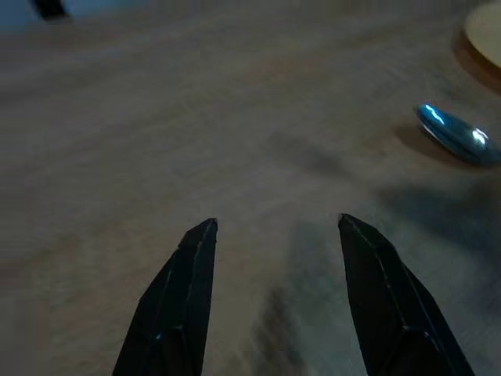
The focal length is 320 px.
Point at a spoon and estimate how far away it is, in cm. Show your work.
Location: (457, 135)
Endpoints: (450, 151), (465, 121)
Size in pixels = √((465 − 450)² + (151 − 121)²) = 34 px
True size ≈ 2.3 cm
Depth = focal length × true size ÷ size in pixels = 320 × 2.3 ÷ 34 = 21.6 cm
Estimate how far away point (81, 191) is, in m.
0.209
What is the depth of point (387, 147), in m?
0.232
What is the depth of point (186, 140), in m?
0.239
